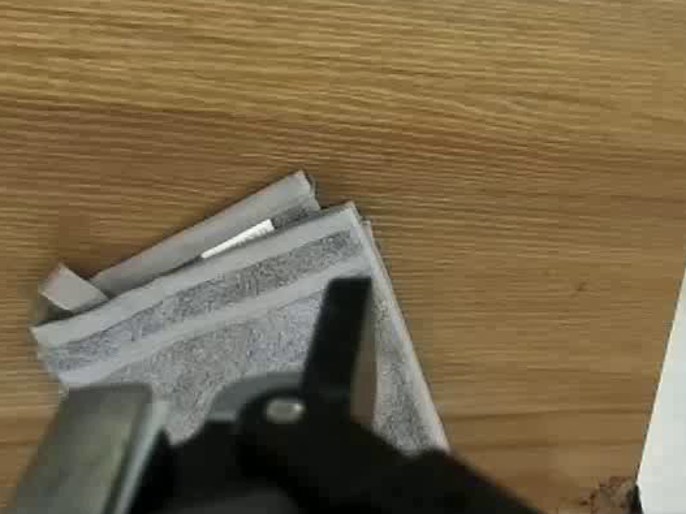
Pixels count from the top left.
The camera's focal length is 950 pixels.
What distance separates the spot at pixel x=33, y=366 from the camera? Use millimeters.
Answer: 531 mm.
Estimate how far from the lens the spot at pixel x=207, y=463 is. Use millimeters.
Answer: 116 mm.
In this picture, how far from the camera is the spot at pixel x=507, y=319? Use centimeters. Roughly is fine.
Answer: 57 cm.
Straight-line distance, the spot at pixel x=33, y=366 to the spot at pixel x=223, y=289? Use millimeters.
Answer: 113 mm.
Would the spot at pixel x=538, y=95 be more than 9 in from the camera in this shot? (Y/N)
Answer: Y.
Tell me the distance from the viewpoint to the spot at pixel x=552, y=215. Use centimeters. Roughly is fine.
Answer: 55 cm.
